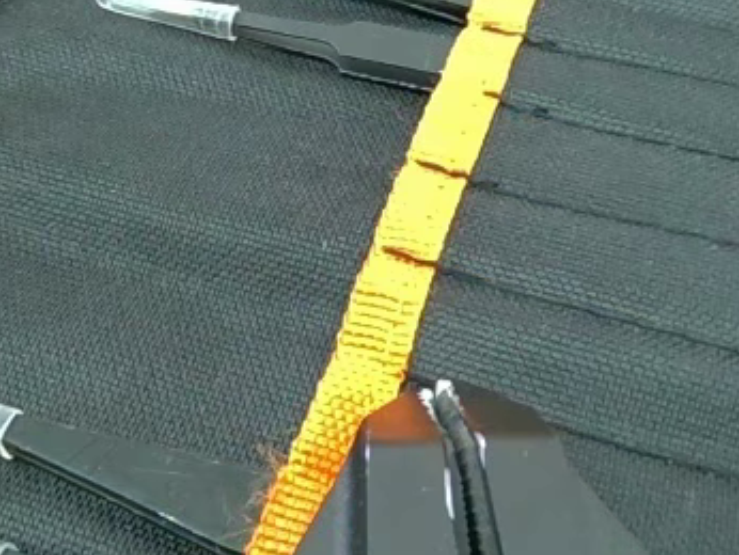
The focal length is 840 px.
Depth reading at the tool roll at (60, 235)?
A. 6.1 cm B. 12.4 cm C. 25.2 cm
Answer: B. 12.4 cm
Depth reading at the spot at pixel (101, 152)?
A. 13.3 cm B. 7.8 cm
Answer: A. 13.3 cm
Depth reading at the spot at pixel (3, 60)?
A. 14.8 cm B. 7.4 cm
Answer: A. 14.8 cm
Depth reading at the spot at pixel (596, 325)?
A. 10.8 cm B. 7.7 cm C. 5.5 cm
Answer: A. 10.8 cm
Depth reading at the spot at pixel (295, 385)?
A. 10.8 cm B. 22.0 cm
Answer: A. 10.8 cm
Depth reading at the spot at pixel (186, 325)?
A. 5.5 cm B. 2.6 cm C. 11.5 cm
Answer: C. 11.5 cm
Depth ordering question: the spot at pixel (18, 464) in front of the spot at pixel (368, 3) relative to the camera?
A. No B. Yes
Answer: B. Yes
